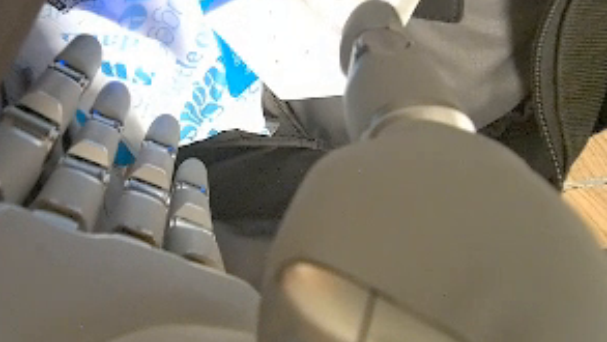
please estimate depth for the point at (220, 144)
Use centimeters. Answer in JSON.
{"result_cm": 29.0}

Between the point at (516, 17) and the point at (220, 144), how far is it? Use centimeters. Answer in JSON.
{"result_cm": 16.7}

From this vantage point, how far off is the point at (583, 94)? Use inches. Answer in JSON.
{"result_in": 8.2}

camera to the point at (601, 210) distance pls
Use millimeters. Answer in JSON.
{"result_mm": 571}

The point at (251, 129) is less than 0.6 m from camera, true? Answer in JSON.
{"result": true}

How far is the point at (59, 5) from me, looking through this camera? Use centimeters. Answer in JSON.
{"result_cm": 17.6}

